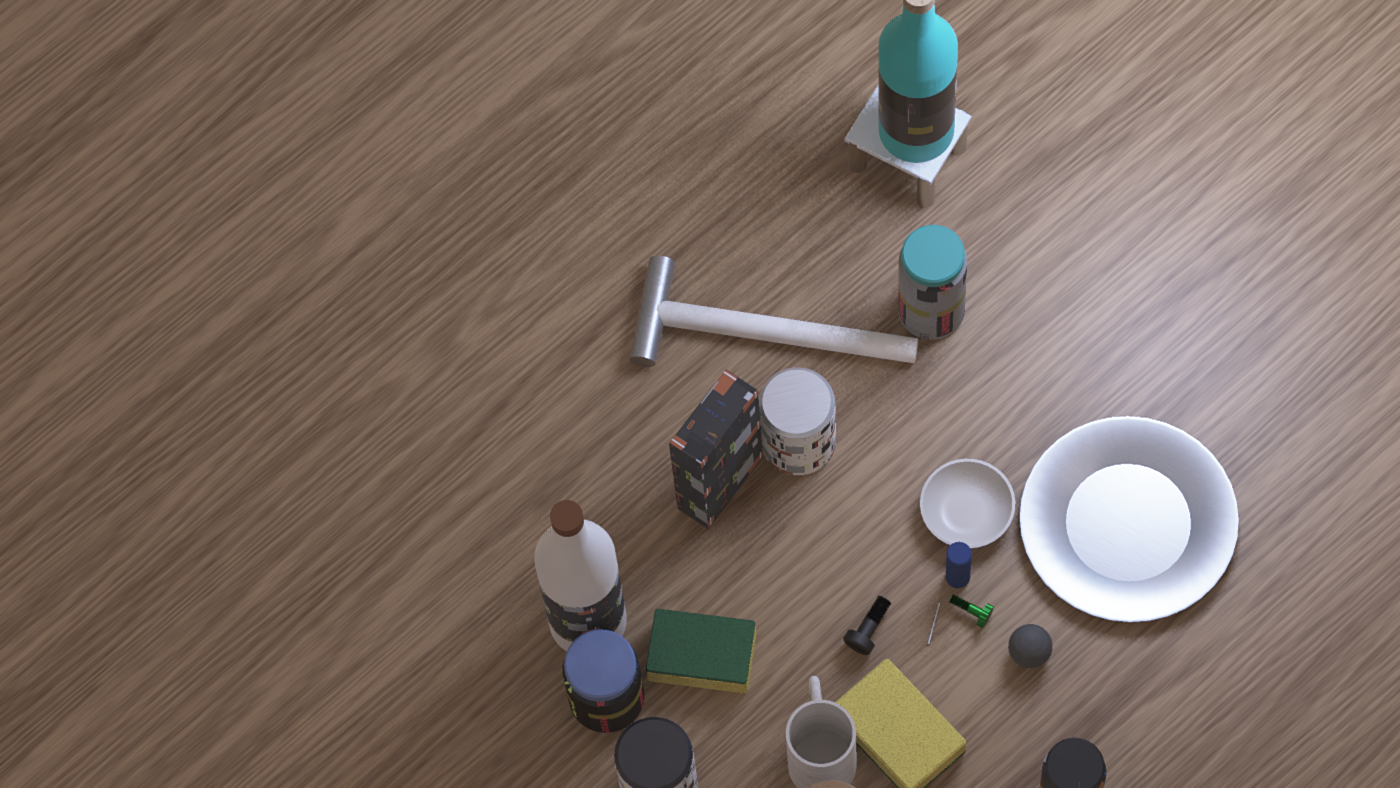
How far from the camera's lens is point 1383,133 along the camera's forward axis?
428.2 centimetres

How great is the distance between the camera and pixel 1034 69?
14.186ft

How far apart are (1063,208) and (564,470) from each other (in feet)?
1.87

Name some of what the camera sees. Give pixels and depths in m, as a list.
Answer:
- bottle [578,576]: 3.922 m
- box [716,449]: 4.004 m

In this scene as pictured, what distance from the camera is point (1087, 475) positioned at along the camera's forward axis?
4.16 meters

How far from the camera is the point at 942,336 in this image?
421.0 centimetres

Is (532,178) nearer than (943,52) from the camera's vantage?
No

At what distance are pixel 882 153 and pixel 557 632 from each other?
58.6cm

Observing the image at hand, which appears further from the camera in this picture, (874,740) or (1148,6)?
(1148,6)

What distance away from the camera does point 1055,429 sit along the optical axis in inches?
164.57

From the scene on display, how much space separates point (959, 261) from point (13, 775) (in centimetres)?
104.0

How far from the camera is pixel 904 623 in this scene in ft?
13.49

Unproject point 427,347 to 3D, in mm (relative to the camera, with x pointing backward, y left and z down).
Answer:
(-4239, 273, -47)

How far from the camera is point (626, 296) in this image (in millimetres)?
4250

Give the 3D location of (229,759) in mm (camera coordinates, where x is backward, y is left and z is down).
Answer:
(-4090, 454, 353)

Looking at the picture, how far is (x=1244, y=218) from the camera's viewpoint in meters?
4.25

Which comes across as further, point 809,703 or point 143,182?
point 143,182

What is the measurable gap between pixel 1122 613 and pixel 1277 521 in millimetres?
184
